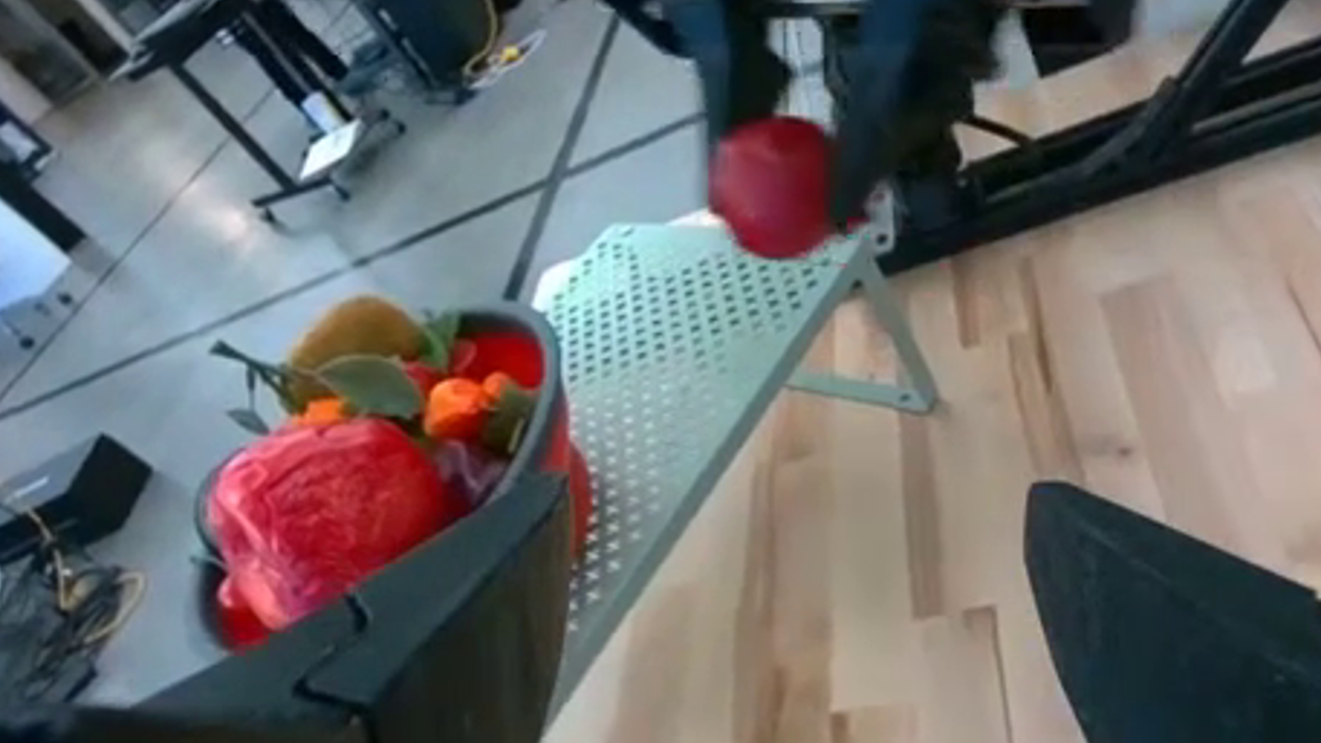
| the red berry at [770, 174] grip opening (cm) | 4 |
| the red berry at [770, 174] depth estimate (cm) | 30 |
